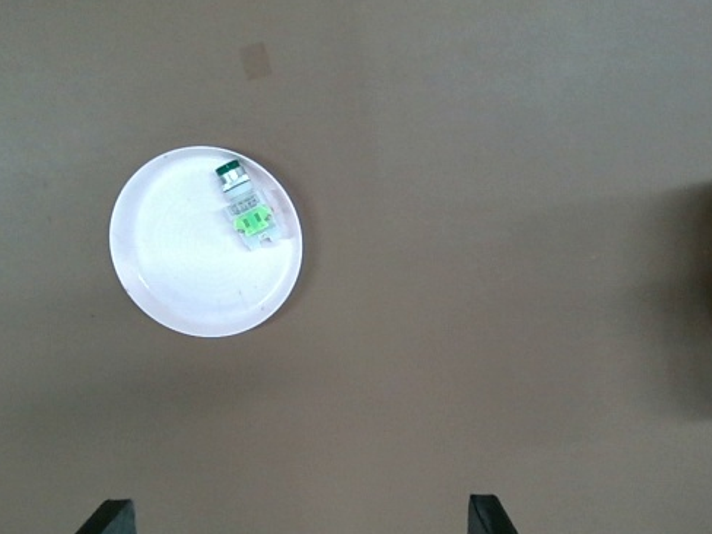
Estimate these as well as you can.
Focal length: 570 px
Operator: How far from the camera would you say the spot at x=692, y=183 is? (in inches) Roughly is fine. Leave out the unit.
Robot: 22
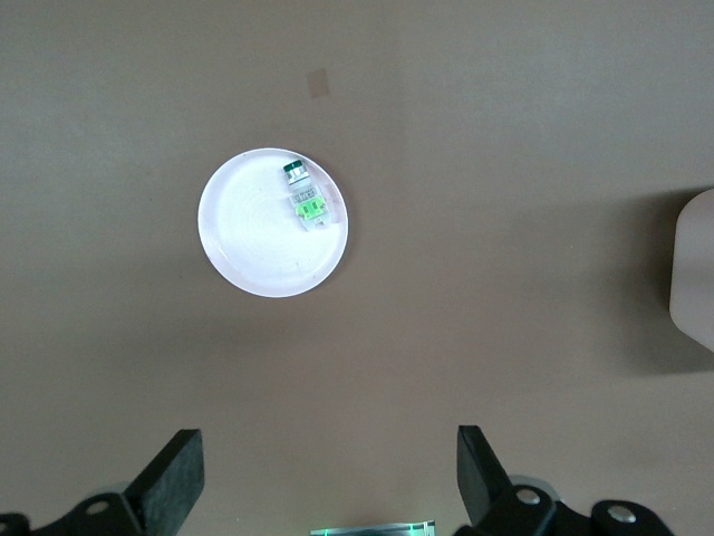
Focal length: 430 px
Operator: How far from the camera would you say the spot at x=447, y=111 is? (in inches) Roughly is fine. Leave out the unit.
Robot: 20
